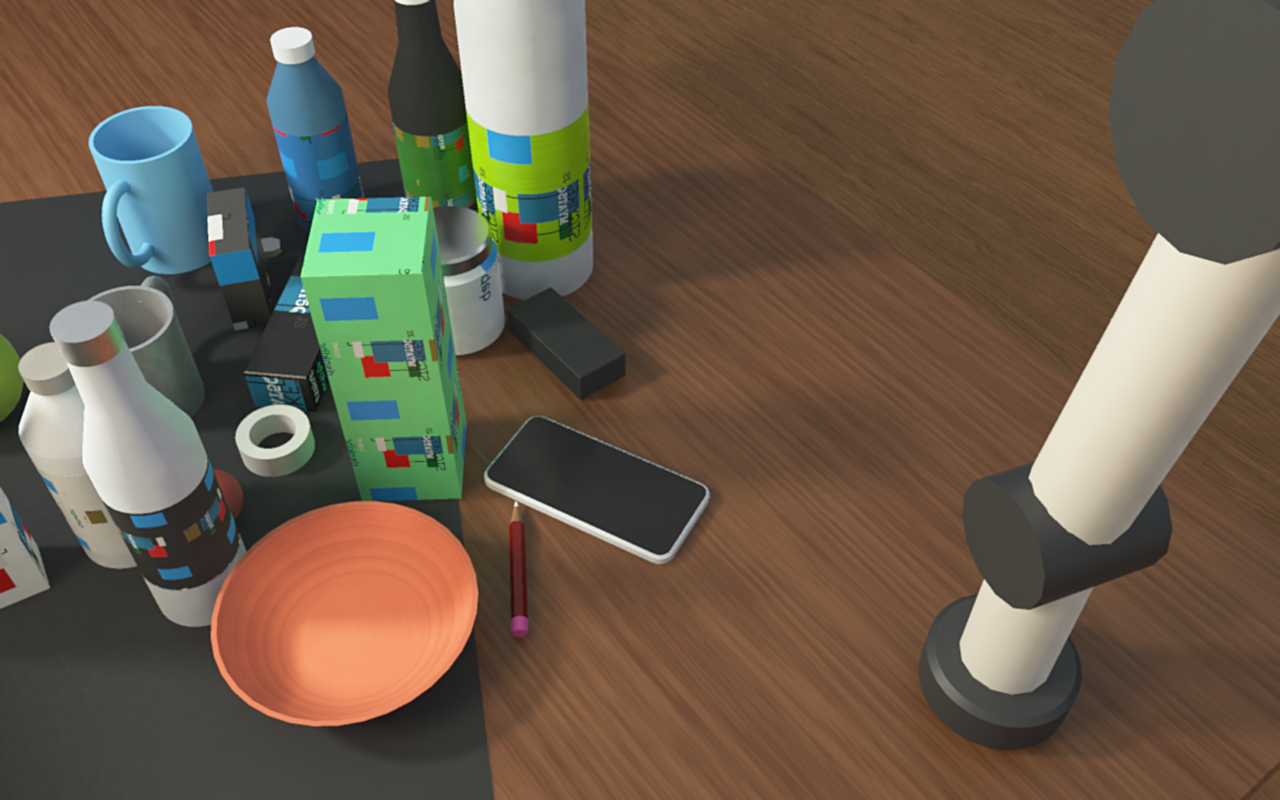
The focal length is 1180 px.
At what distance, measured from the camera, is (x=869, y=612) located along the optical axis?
2.419ft

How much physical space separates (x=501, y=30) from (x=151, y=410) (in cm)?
32.9

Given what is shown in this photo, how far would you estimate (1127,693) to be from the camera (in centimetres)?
70.0

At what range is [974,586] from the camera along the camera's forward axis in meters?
0.751

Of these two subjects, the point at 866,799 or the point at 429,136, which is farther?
the point at 429,136

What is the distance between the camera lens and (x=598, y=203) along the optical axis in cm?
101.7

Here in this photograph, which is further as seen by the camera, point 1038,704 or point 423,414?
point 423,414

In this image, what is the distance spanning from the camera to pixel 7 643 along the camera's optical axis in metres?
0.719

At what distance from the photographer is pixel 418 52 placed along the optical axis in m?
0.849

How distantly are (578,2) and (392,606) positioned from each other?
1.352 feet

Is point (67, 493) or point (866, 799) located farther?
point (67, 493)

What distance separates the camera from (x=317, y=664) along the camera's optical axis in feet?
2.314

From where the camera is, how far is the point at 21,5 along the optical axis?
124.2 cm

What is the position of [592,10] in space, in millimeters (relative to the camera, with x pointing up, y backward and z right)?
(923, -2786, -113)

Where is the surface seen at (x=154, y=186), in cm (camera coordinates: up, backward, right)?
(16.2, -89.0, -36.8)

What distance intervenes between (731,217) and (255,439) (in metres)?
0.433

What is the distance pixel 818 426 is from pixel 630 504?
0.510 feet
